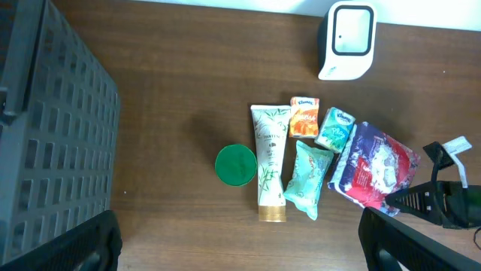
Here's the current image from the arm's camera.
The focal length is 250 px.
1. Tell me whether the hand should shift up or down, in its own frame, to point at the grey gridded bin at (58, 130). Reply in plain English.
Shift down.
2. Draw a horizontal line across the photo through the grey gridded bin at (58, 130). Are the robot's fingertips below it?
Yep.
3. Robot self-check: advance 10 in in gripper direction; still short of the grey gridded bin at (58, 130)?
Nope.
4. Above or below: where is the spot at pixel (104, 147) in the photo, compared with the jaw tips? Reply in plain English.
In the photo, the spot at pixel (104, 147) is above the jaw tips.
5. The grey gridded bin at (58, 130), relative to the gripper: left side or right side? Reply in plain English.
I'd say left.
